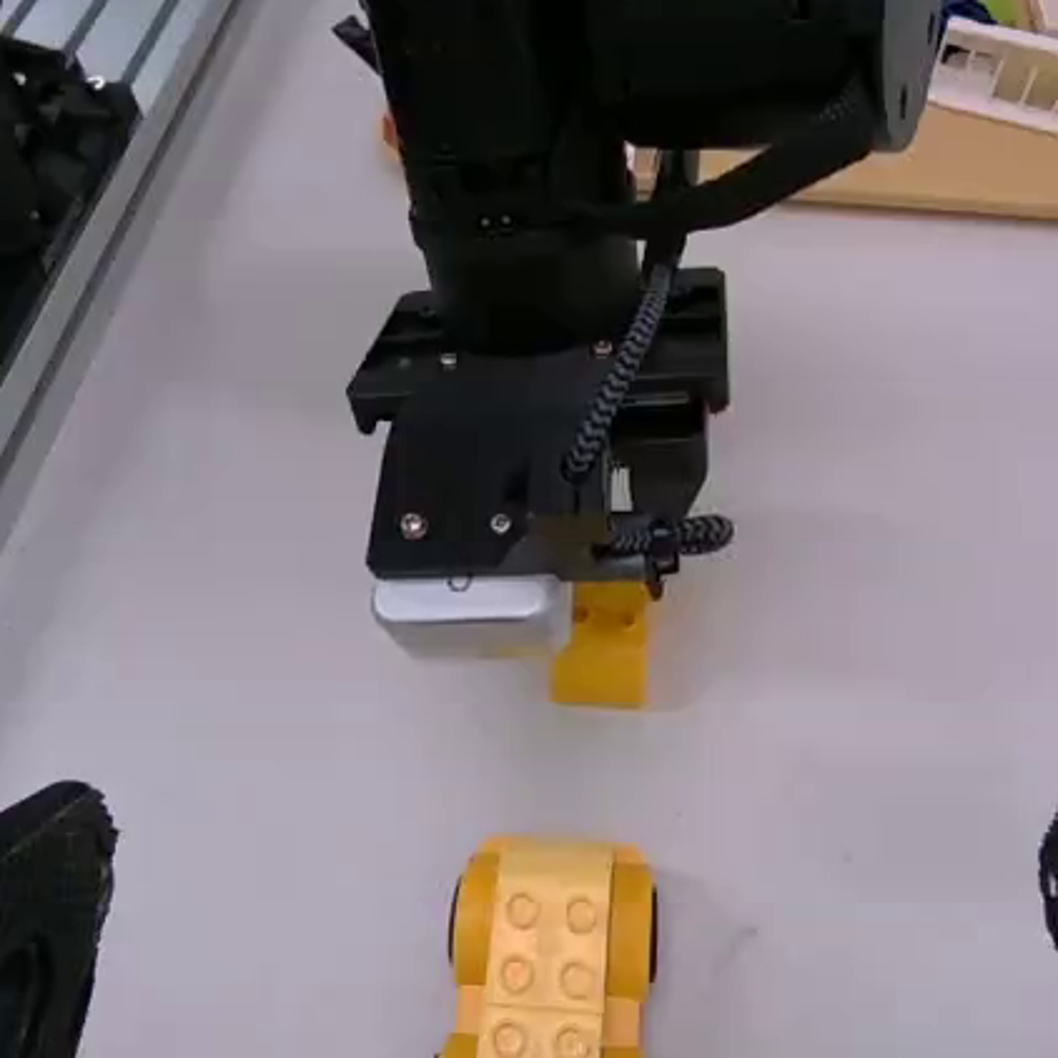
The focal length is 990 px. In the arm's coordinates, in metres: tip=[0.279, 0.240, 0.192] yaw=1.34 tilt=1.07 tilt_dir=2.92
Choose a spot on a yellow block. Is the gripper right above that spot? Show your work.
Yellow block: at (602, 673)
Where the gripper would land: (598, 1035)
Offset right in the picture ≈ 0.002 m
Offset up in the picture ≈ 0.108 m
Picture right, in the arm's axes = (cos(yaw), sin(yaw)) = (cos(1.34), sin(1.34)) = (0.229, 0.973)
Picture up, in the arm's axes = (-sin(yaw), cos(yaw)) = (-0.973, 0.229)
Move = offset right × picture right + offset up × picture up = 0.002 × (0.229, 0.973) + 0.108 × (-0.973, 0.229) = (-0.105, 0.027) m
Goal = tip + move = (0.279, 0.240) + (-0.105, 0.027) = (0.174, 0.267) m
Distance to move = √((-0.105)² + 0.027²) = 0.108 m
Lined up (within 0.02 m)? 0.108 ≥ 0.02, so no
